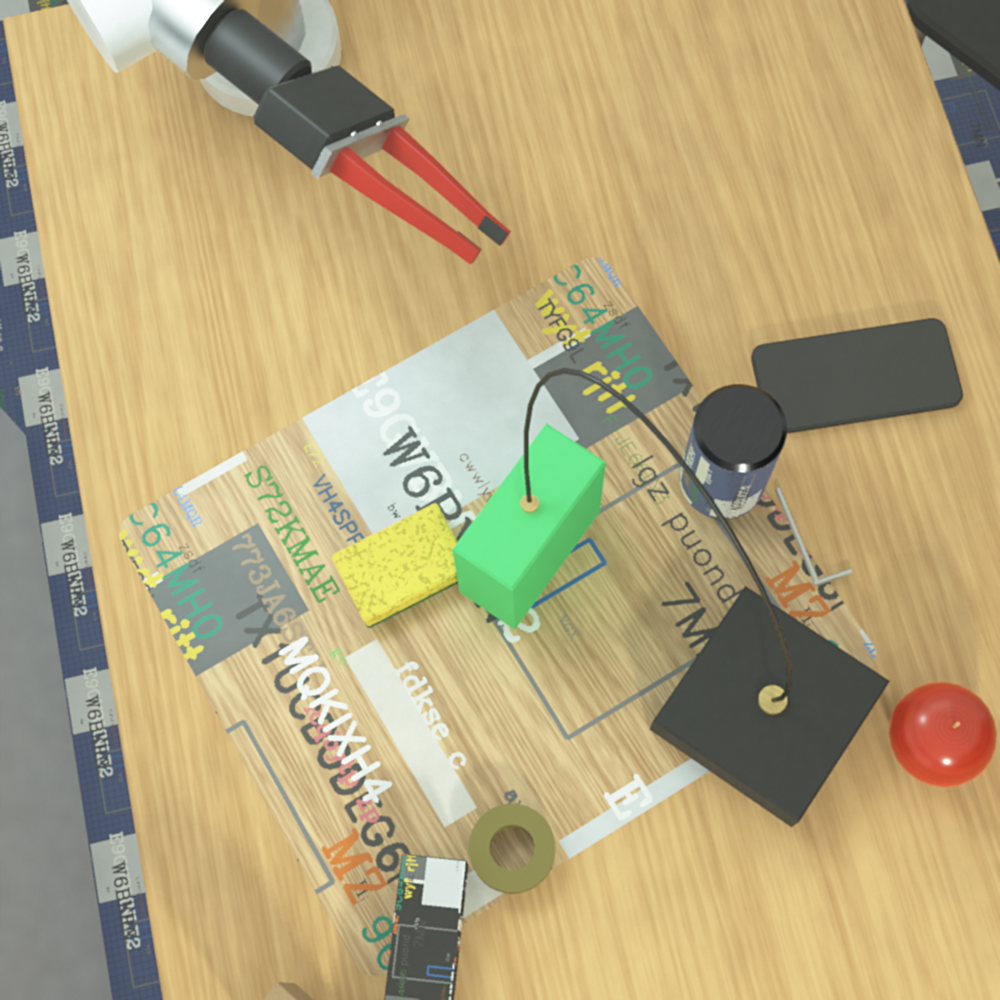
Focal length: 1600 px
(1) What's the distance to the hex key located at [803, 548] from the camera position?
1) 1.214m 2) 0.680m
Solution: 1)
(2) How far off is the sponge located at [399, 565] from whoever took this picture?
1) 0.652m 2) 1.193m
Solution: 2)
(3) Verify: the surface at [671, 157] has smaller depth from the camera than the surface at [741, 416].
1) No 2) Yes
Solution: 1)
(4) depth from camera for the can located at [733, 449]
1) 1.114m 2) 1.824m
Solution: 1)
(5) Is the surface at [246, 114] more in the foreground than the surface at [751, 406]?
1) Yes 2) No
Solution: 2)
